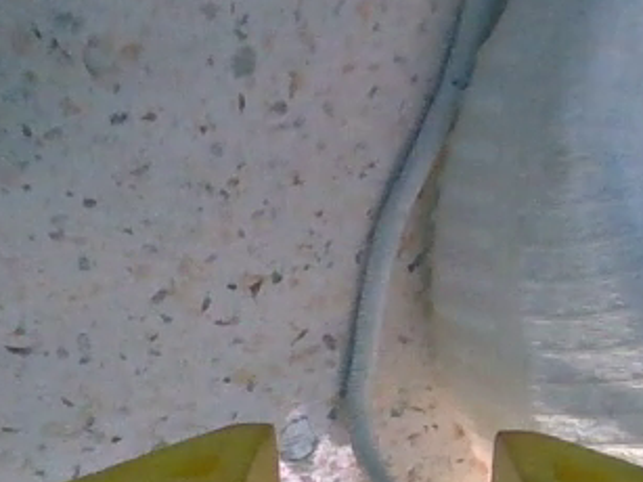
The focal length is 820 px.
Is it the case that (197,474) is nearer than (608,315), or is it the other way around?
(197,474)

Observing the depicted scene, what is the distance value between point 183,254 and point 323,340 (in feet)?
0.11

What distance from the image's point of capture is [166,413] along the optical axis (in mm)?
147

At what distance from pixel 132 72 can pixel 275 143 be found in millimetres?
27

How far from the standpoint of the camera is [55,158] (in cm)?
12.9

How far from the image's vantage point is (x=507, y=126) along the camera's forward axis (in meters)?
0.13

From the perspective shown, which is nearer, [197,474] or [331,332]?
[197,474]

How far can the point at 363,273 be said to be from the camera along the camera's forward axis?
155 millimetres

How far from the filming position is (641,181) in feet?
0.45

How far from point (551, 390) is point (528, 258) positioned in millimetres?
24

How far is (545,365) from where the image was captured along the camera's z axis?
0.14 metres

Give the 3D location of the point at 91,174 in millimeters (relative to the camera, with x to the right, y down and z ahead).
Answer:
(-37, -11, 132)

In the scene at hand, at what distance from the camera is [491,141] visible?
0.14 m

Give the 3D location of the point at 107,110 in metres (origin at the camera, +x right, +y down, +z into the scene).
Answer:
(-0.034, -0.021, 0.130)

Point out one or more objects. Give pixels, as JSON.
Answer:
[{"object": "thin lace", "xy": [426, 135]}]

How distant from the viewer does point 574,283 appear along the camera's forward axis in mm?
139

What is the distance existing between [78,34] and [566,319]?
0.305 ft
